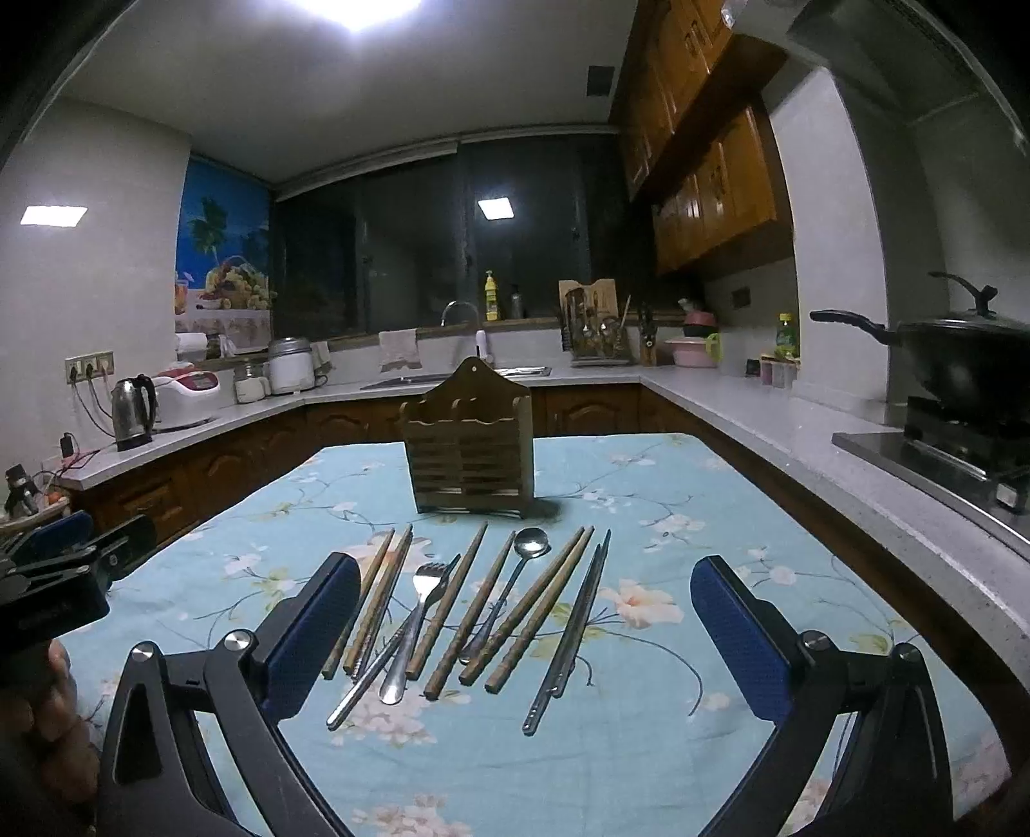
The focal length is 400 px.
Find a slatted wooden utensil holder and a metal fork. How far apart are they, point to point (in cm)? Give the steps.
Slatted wooden utensil holder: at (467, 434), depth ≈ 44.5 cm
Metal fork: at (427, 579), depth ≈ 33.5 cm
Offset across the image ≈ 13.5 cm
Depth offset = 44.5 − 33.5 = 11.0 cm
Distance = √(offset across the image² + depth offset²) = √(13.5² + 11.0²) = 17.4 cm
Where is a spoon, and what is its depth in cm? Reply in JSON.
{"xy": [531, 541], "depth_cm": 38.6}
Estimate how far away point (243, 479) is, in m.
1.179
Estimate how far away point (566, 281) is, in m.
1.855
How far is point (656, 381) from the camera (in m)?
1.232
